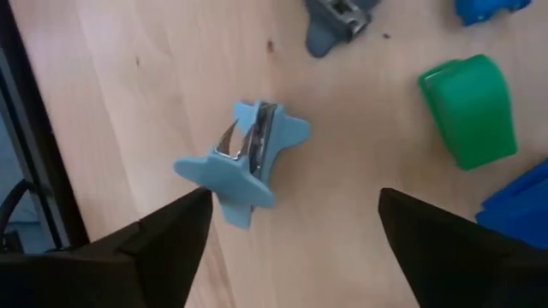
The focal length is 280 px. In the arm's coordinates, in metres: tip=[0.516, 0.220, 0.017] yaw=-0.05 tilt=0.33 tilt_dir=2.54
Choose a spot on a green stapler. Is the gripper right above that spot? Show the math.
Green stapler: at (470, 109)
Going straight down, the gripper lands at: (309, 185)
Gap right in the picture ≈ 0.054 m
Gap up in the picture ≈ 0.037 m
Picture right, in the arm's axes = (cos(yaw), sin(yaw)) = (cos(-0.05), sin(-0.05)) = (0.999, -0.050)
Picture up, in the arm's axes = (-sin(yaw), cos(yaw)) = (0.050, 0.999)
Move = gap right × picture right + gap up × picture up = 0.054 × (0.999, -0.050) + 0.037 × (0.050, 0.999) = (0.056, 0.034) m
Goal = tip + move = (0.516, 0.220) + (0.056, 0.034) = (0.572, 0.254) m
Distance to move = √(0.056² + 0.034²) = 0.066 m
Lined up (within 0.02 m)? 0.066 ≥ 0.02, so no
